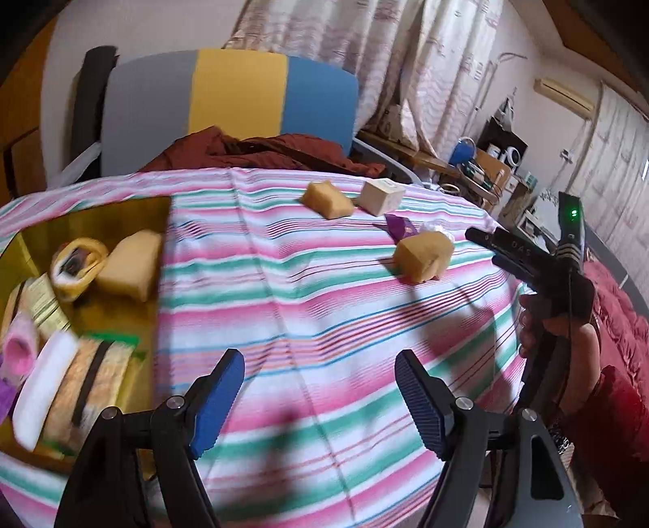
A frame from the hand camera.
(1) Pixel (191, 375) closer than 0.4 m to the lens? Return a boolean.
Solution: true
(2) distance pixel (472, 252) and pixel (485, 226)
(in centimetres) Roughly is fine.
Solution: 28
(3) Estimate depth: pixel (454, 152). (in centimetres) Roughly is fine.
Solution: 163
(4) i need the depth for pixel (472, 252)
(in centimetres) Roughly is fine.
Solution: 44
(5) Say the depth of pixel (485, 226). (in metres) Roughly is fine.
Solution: 0.62
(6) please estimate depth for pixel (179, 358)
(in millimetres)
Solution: 164
